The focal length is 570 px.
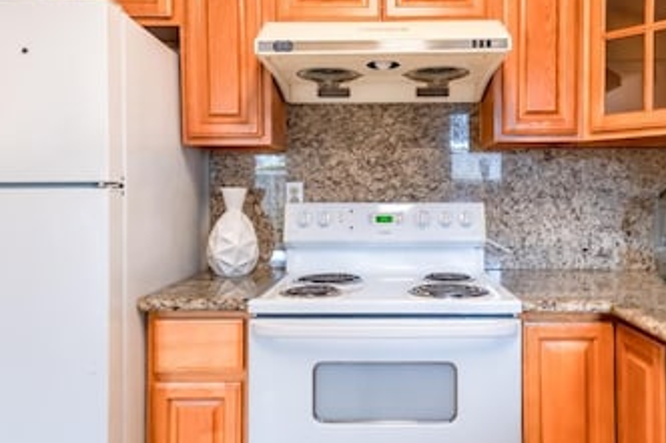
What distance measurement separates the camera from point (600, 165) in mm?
2146

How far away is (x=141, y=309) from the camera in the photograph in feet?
5.51

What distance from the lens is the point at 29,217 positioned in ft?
4.84

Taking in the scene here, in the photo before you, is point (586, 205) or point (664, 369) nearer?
point (664, 369)

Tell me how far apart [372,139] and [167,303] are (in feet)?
3.25

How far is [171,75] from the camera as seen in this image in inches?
75.4

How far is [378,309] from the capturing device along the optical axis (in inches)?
63.0

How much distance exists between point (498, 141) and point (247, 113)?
86 centimetres

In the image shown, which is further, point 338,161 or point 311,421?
point 338,161

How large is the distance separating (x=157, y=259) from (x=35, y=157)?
483 mm

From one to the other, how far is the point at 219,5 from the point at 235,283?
36.8 inches

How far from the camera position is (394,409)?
1605 mm

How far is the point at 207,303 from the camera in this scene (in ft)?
5.52

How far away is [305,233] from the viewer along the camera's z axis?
2114 mm

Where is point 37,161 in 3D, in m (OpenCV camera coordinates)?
(-0.72, -0.15, 1.47)

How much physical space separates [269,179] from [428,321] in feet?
3.17

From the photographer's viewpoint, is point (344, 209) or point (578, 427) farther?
point (344, 209)

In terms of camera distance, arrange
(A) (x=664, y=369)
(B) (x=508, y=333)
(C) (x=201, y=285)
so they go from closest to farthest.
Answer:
(A) (x=664, y=369) → (B) (x=508, y=333) → (C) (x=201, y=285)

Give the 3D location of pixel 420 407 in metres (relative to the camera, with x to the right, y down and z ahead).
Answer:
(0.25, 0.52, 1.60)

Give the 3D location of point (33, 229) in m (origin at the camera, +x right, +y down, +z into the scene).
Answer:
(-0.73, 0.02, 1.48)

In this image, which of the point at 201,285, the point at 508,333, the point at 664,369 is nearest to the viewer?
the point at 664,369

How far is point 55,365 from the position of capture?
1488 mm

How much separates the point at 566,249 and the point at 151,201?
60.0 inches
